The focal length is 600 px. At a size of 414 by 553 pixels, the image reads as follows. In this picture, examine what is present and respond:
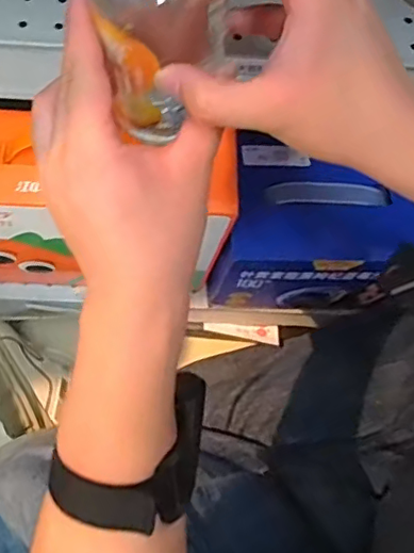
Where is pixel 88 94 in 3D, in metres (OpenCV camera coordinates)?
(-0.056, -0.085, 0.264)

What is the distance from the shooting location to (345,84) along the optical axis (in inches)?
10.44

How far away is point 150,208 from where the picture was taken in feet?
0.902

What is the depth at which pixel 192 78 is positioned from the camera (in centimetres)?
26.7

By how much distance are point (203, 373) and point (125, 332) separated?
0.408m

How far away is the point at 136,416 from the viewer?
0.304 metres

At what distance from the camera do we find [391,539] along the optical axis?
60.7 cm

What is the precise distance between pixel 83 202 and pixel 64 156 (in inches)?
0.93

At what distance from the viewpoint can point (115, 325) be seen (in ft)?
0.968

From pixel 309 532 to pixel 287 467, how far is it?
0.181 ft

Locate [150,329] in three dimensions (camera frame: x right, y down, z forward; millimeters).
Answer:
(-29, 23, 294)

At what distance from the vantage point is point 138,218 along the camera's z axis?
275 millimetres

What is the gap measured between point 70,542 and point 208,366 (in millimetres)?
382

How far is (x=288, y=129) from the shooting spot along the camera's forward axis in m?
0.276

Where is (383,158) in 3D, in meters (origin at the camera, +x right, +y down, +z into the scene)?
(0.081, -0.058, 0.288)

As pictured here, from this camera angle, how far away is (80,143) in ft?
0.855

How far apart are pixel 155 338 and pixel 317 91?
0.138 metres
